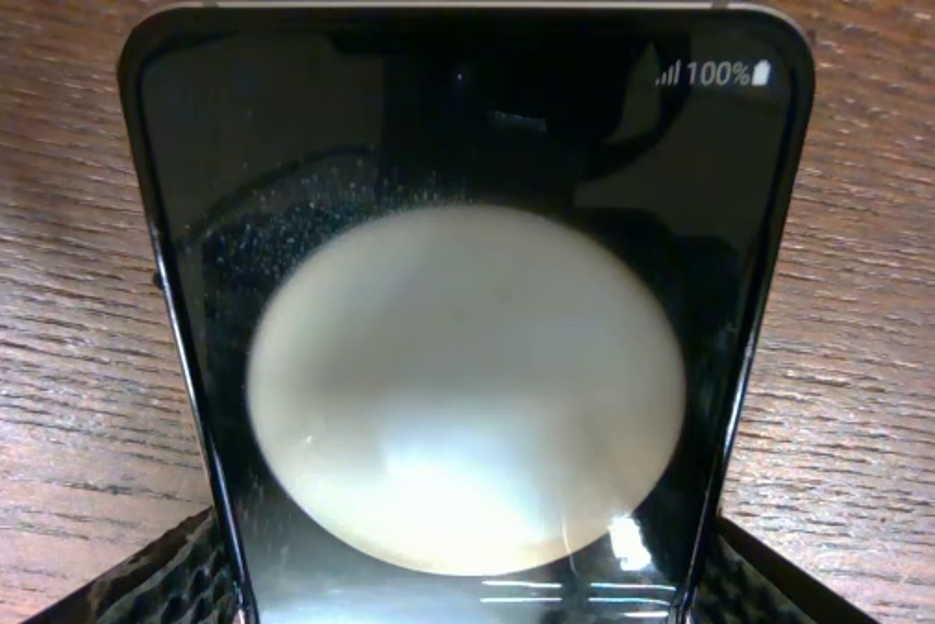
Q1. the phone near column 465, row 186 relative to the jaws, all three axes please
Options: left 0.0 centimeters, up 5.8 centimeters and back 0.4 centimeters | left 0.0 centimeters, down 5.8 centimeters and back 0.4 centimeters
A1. left 0.0 centimeters, up 5.8 centimeters and back 0.4 centimeters

